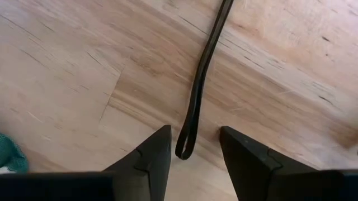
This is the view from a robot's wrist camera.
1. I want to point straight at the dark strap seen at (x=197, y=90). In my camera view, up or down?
Up
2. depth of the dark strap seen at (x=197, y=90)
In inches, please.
4.0 inches
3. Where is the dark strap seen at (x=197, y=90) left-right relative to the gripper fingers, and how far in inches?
Left 0.1 inches
